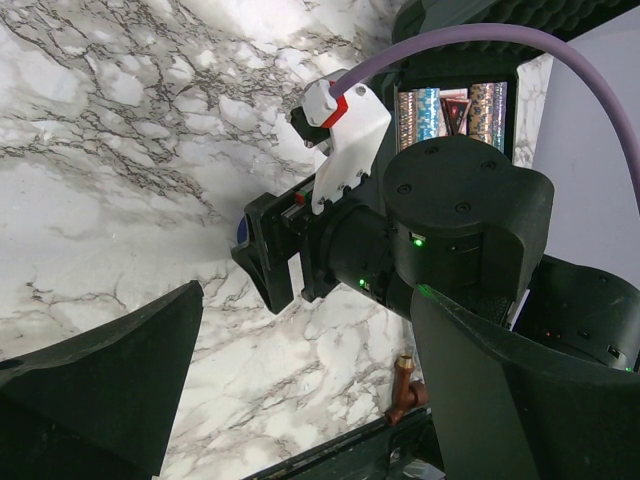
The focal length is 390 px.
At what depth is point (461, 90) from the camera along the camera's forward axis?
0.529 m

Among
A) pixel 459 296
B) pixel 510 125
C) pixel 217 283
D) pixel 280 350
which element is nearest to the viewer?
pixel 459 296

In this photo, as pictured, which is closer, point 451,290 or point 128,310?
point 451,290

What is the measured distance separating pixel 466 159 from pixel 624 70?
0.823 metres

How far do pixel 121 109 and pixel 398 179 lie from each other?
8.13 inches

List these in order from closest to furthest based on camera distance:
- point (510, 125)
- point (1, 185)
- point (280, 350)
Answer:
1. point (1, 185)
2. point (280, 350)
3. point (510, 125)

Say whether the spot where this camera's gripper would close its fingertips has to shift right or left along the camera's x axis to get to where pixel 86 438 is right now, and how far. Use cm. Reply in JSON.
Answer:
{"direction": "left", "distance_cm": 4.1}

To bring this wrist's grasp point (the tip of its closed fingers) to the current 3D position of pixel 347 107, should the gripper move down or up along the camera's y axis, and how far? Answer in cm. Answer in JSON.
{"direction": "up", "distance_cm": 9.5}

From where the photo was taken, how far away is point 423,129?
1.504 feet

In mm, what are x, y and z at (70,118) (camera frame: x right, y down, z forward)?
(-163, -82, 251)

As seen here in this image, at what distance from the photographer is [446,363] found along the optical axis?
0.360 feet

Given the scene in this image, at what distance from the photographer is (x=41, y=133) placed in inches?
9.52

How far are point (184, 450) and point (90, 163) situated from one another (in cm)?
26.4

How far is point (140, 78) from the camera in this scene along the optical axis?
0.275m

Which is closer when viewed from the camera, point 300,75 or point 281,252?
point 281,252

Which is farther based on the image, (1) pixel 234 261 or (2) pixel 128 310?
(1) pixel 234 261

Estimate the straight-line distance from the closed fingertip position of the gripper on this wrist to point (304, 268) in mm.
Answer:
128

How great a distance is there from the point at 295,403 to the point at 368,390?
141mm

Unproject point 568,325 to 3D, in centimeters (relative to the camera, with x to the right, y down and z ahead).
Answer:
(12.3, 4.0, 19.4)

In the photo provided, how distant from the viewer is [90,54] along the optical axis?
0.252 metres

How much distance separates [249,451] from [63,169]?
0.326 metres

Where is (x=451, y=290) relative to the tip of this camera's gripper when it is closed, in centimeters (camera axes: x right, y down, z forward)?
(7.1, 0.4, 4.6)

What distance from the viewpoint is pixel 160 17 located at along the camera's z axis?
0.909 ft

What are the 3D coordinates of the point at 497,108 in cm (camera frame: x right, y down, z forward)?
(26.0, -20.3, 57.9)

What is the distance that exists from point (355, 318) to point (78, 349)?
43.2cm

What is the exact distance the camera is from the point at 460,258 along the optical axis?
17.6 cm

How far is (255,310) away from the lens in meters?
0.385
